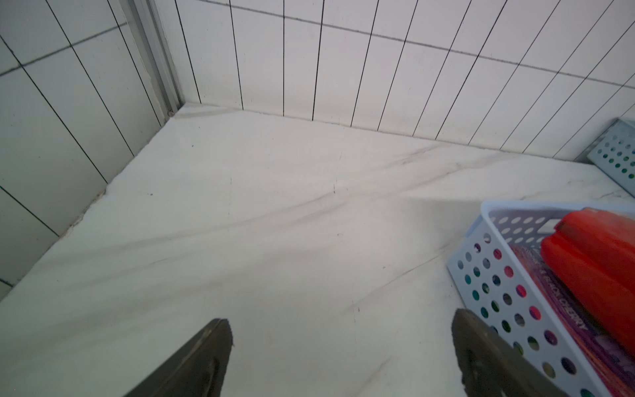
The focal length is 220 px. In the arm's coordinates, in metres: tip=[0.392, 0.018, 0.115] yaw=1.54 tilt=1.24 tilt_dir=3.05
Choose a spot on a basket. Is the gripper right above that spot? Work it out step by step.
Basket: at (492, 280)
Where the gripper would land: (304, 369)
Gap right in the image ≈ 0.155 m
Gap up in the image ≈ 0.057 m
Image right, in the arm's axes = (cos(yaw), sin(yaw)) = (cos(1.54), sin(1.54)) = (0.031, 1.000)
Image up, in the arm's axes = (-sin(yaw), cos(yaw)) = (-1.000, 0.031)
Move = gap right × image right + gap up × image up = 0.155 × (0.031, 1.000) + 0.057 × (-1.000, 0.031) = (-0.052, 0.157) m
Goal = tip + move = (0.392, 0.018) + (-0.052, 0.157) = (0.340, 0.175) m
Distance to move = √((-0.052)² + 0.157²) = 0.165 m
Lined up (within 0.02 m)? 0.165 ≥ 0.02, so no
